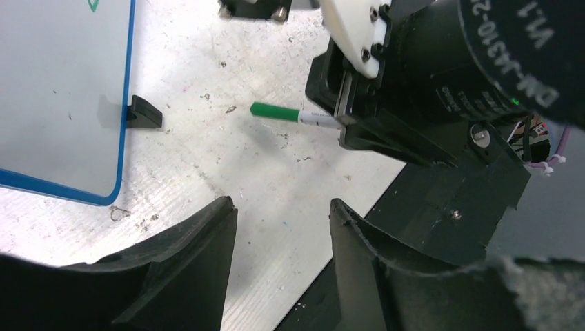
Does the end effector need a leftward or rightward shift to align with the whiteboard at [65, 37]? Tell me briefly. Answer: I'm going with left.
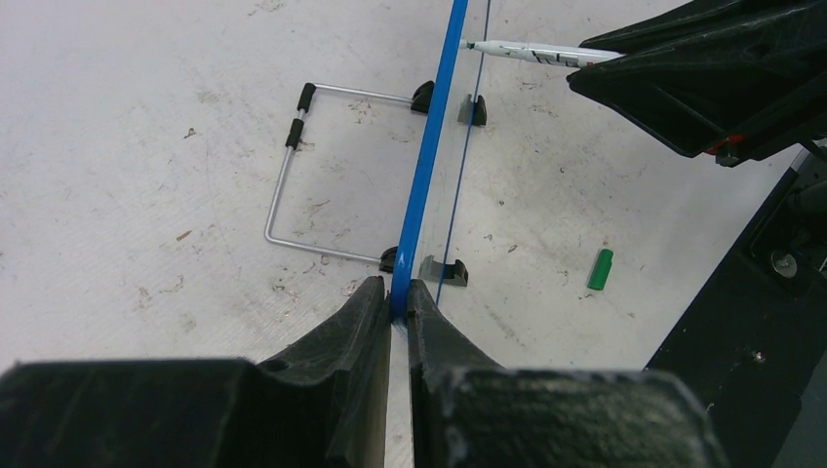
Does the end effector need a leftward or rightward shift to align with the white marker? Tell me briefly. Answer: I'm going with right.
